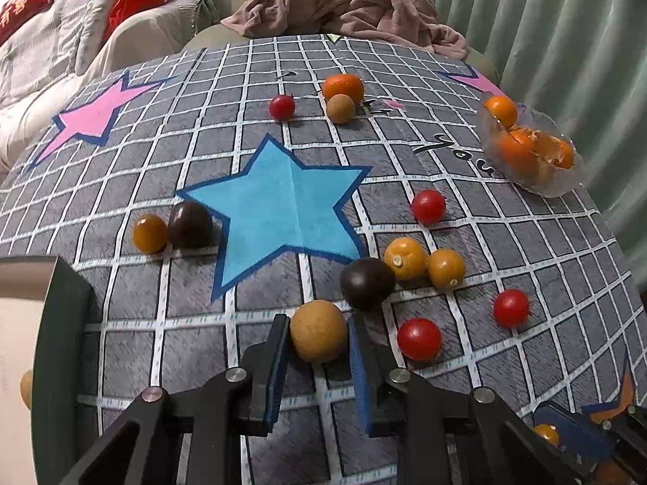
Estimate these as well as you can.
If the photo were flipped upside down, which of the dark plum @ x=367, y=283 or the orange @ x=343, y=86 would end up nearer the bottom edge?
the orange

Does reaching the tan round fruit @ x=318, y=330 with the camera take a longer move than reaching the orange @ x=343, y=86?
no

If the gripper always grabs whichever remaining object is closest to the camera, would it grab the dark plum @ x=367, y=283 later than the orange @ x=343, y=86?
no

